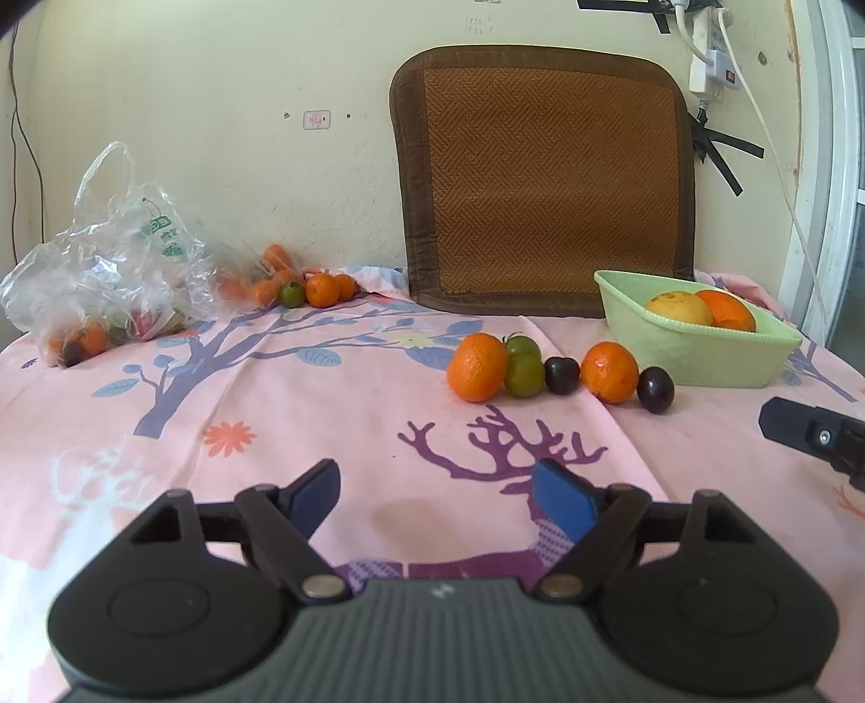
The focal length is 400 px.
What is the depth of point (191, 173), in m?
0.41
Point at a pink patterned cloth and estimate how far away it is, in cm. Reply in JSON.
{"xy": [325, 422], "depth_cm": 22.4}
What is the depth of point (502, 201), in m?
0.45
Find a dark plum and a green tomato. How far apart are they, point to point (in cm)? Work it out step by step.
Dark plum: at (561, 375), depth ≈ 25.2 cm
Green tomato: at (292, 293), depth ≈ 41.1 cm
Gap in the image plane ≈ 25.4 cm
Depth gap = 41.1 − 25.2 = 15.9 cm
Total distance = √(gap in the image plane² + depth gap²) = √(25.4² + 15.9²) = 30.0 cm
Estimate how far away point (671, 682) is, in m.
0.04
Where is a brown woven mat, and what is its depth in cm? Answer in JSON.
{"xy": [546, 184], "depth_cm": 43.4}
